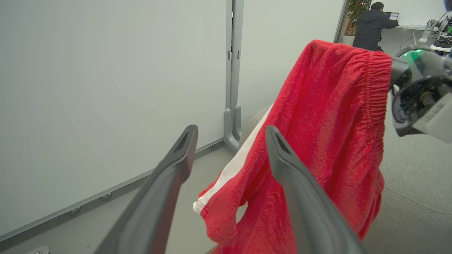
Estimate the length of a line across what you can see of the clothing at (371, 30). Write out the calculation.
Physical size ≈ 48.3 cm
Edge pixels: (357, 19), (381, 38)
Size in the image = √((381 − 357)² + (38 − 19)²) = 31 px
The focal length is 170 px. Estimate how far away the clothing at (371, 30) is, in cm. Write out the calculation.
Depth = focal length × physical size ÷ size in the image = 170 × 48.3 ÷ 31 = 264.9 cm
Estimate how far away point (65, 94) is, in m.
0.43
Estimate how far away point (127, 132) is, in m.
0.58
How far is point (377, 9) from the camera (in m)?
2.61
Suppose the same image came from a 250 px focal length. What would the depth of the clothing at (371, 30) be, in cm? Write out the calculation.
Depth = focal length × physical size ÷ size in the image = 250 × 48.3 ÷ 31 = 389.5 cm
